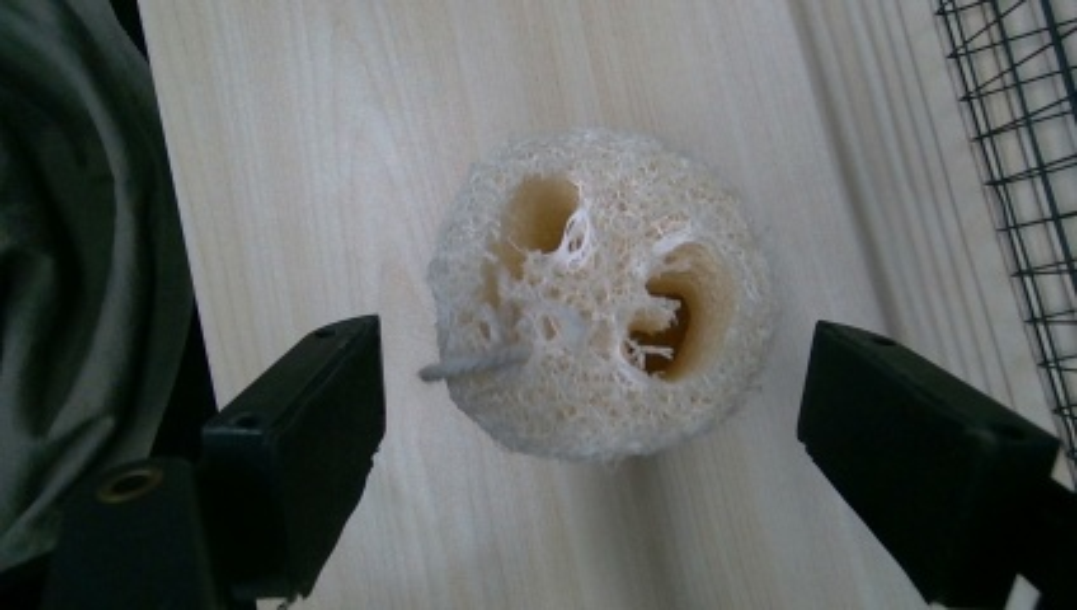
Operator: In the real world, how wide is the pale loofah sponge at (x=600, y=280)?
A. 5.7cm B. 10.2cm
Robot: A
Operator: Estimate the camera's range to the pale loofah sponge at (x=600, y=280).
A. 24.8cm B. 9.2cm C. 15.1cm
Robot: B
